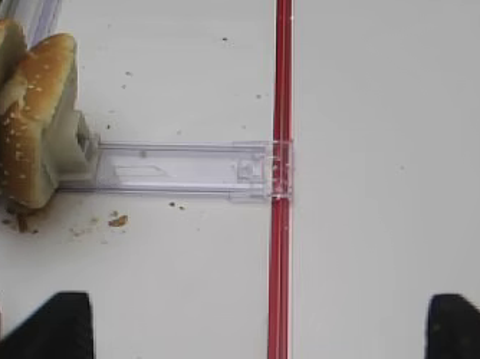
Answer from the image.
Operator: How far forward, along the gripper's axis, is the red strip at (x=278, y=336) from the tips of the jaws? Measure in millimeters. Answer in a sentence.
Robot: To be level with the red strip at (x=278, y=336), the gripper must still advance 193 millimeters.
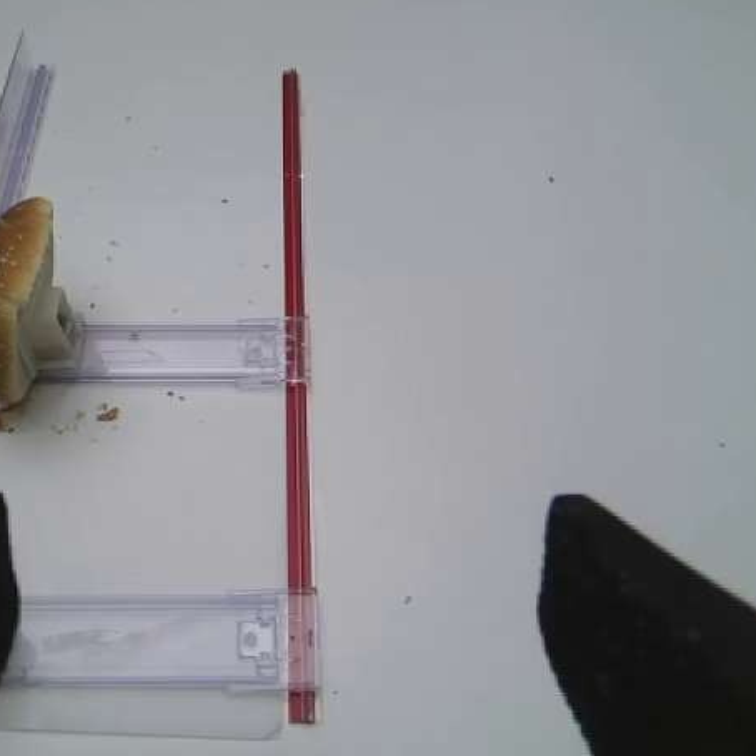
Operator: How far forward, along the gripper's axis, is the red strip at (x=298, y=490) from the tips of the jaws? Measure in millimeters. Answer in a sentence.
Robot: To be level with the red strip at (x=298, y=490), the gripper must still advance 214 millimeters.
